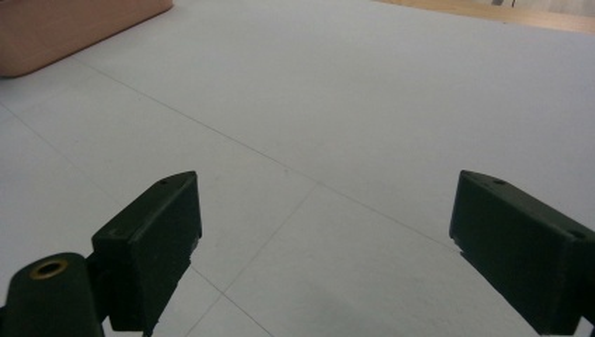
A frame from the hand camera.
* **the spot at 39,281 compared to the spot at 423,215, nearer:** the spot at 39,281
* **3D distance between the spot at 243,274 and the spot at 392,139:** 14.5 cm
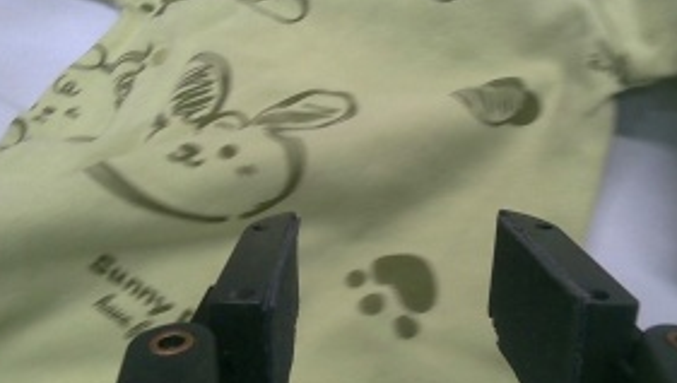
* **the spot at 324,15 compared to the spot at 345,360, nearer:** the spot at 345,360
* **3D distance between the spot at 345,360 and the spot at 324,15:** 15.3 cm
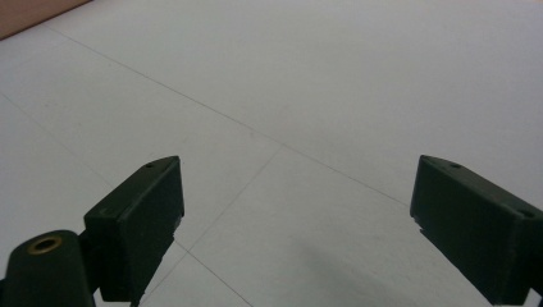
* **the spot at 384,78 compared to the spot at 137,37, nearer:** the spot at 384,78
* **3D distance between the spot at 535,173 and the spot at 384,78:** 11.9 cm
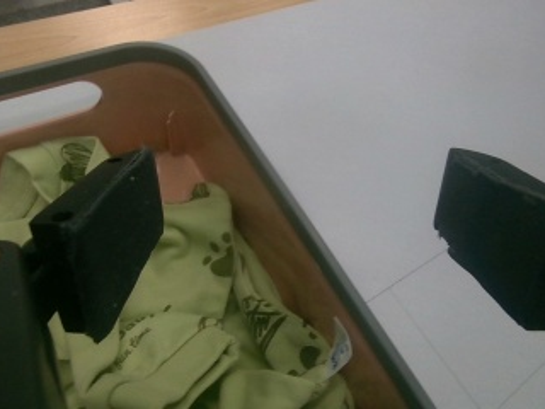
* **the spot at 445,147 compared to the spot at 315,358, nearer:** the spot at 315,358
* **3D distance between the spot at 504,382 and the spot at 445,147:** 19.1 cm
